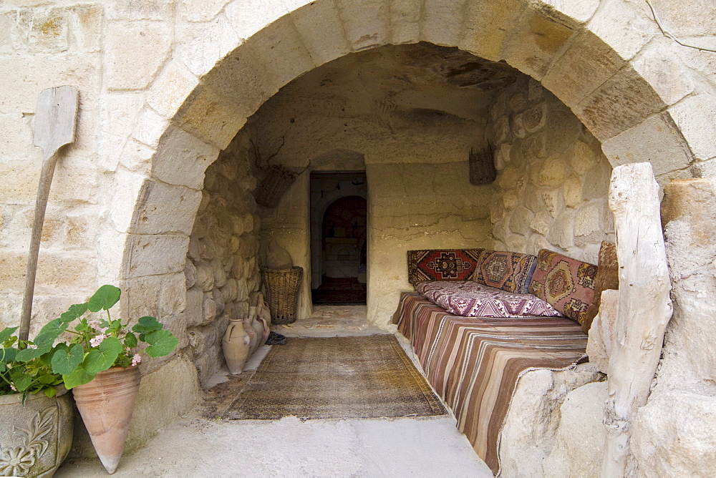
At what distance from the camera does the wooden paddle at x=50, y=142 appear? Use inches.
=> around 97.7 inches
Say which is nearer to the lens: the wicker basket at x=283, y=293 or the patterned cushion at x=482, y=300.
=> the patterned cushion
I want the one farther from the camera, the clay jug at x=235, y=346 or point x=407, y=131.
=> point x=407, y=131
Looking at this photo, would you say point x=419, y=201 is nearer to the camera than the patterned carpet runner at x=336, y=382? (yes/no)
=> no
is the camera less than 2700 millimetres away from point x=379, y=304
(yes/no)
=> no
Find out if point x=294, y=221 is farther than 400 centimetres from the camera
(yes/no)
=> yes
